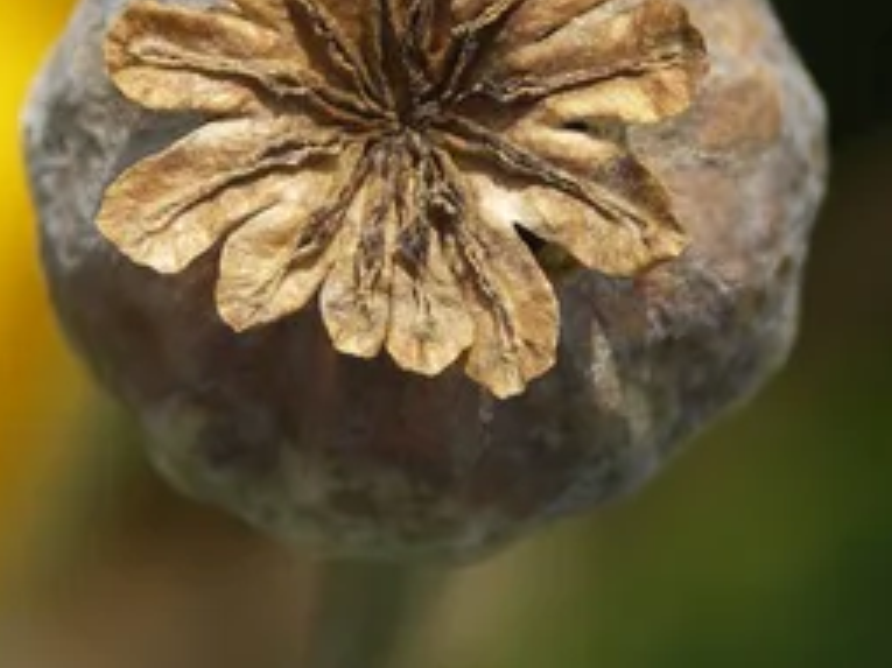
(1) what depth is the dried seed capsule at 421,169 at
No need to be exact.
Solution: around 20 centimeters
